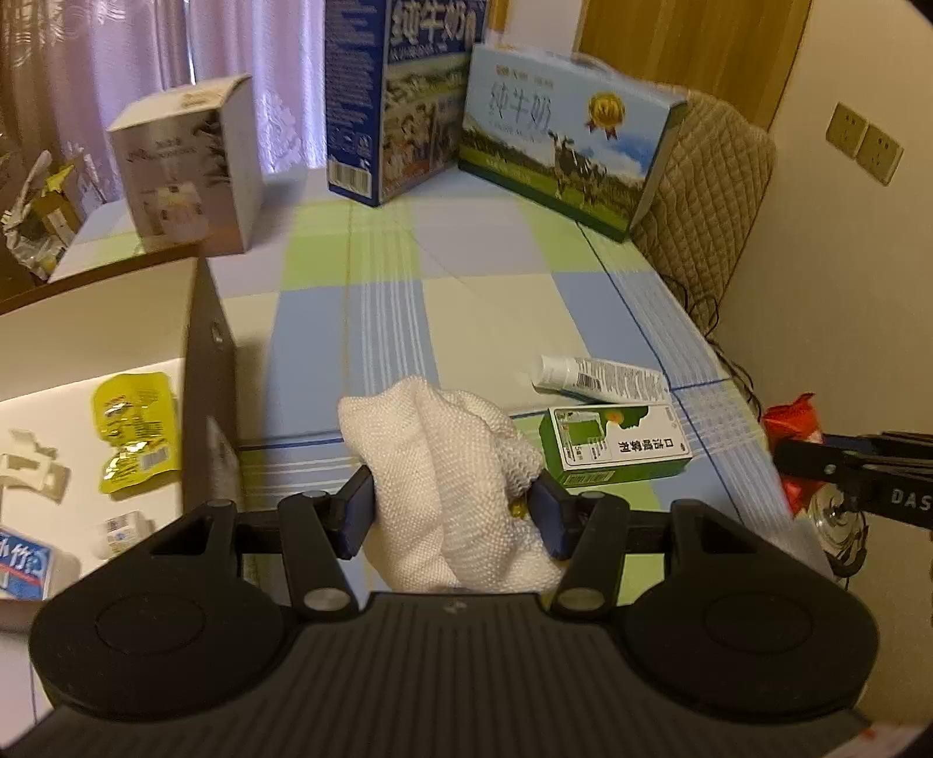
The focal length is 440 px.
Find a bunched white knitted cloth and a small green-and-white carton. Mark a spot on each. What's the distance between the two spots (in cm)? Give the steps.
Bunched white knitted cloth: at (448, 467), depth ≈ 12.0 cm
Small green-and-white carton: at (615, 446), depth ≈ 29.1 cm
Offset across the image ≈ 11.8 cm
Depth offset = 29.1 − 12.0 = 17.1 cm
Straight-line distance = √(offset across the image² + depth offset²) = √(11.8² + 17.1²) = 20.8 cm
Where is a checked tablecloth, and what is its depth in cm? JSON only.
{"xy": [361, 315], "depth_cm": 38.4}
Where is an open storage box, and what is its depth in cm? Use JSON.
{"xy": [200, 361], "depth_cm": 21.9}
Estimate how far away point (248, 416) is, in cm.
30.5
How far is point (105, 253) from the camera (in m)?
0.405
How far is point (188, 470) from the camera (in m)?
0.163
